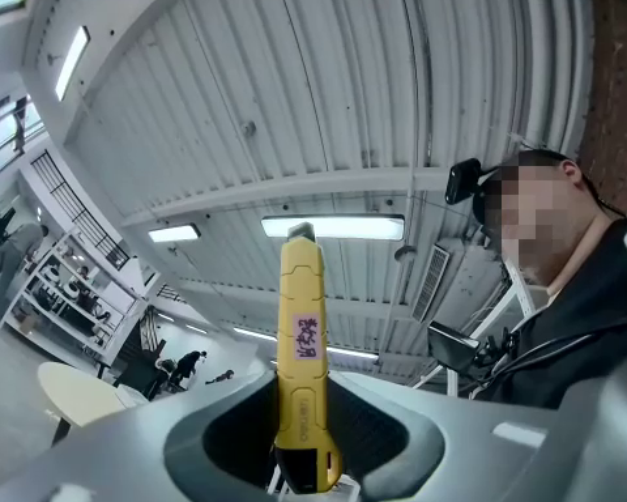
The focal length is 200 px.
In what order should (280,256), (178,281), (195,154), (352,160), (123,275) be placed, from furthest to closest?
(123,275) > (178,281) > (280,256) > (195,154) > (352,160)

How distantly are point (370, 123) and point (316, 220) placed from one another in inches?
33.02

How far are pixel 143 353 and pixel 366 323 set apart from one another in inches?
136.14

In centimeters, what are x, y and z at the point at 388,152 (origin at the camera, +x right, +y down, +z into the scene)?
(58.0, -76.9, 142.8)

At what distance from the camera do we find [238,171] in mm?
1875

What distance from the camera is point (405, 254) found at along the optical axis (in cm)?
152.6

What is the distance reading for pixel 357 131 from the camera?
54.50 inches

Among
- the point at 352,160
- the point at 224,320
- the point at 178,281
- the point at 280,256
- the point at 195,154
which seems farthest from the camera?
the point at 224,320

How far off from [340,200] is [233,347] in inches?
245.43

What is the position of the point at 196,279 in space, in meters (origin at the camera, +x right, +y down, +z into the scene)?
(-2.631, 0.593, 3.975)

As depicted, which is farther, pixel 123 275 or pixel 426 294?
pixel 123 275

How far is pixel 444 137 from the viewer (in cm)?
122.3

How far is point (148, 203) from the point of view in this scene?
2556 mm

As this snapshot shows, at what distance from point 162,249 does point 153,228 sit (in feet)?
2.121

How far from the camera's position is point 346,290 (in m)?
2.815

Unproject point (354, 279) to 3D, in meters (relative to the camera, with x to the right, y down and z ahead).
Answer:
(0.553, 0.370, 2.593)

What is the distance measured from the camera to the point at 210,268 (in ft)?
11.372

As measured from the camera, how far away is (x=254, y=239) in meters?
2.573

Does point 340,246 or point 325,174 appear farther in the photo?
point 340,246

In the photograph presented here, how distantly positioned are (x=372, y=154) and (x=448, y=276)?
1.333m

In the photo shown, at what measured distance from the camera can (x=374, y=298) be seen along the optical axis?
276.5cm

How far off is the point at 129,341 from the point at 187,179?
22.277ft

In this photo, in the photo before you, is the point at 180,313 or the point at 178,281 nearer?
the point at 178,281
